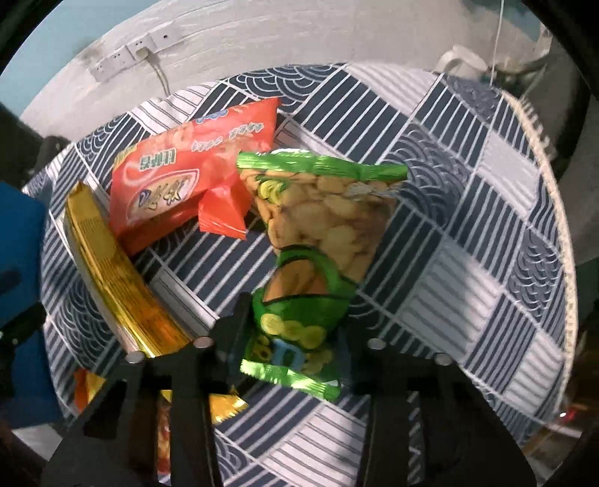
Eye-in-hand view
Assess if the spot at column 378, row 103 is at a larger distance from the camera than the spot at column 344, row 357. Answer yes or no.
yes

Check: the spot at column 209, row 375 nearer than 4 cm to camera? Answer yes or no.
no

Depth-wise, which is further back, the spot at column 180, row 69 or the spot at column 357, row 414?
the spot at column 180, row 69

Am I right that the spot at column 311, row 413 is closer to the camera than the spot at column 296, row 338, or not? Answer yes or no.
no

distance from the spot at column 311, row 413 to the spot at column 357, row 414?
around 3.2 cm

